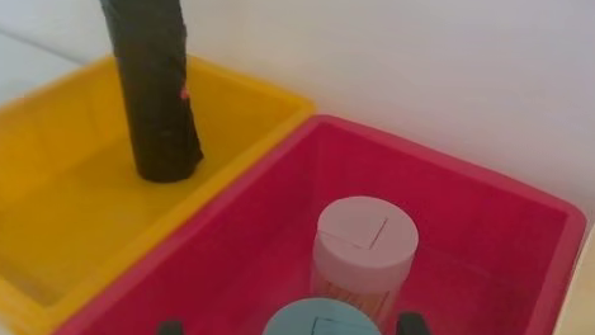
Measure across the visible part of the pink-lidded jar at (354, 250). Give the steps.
Actual span ~ 4.7 cm
Endpoints: (317, 234), (407, 274)
Span in pixels = sqrt((407 - 317)**2 + (274 - 234)**2) = 98 px
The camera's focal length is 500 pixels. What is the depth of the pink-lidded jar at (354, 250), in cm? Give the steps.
Distance = focal length * actual span / span in pixels = 500 * 4.7 / 98 = 24.0 cm
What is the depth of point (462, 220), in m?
0.317
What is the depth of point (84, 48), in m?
0.526
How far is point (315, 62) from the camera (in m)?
0.389
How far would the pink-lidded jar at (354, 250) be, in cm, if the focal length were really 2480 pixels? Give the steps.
Distance = focal length * actual span / span in pixels = 2480 * 4.7 / 98 = 118.9 cm
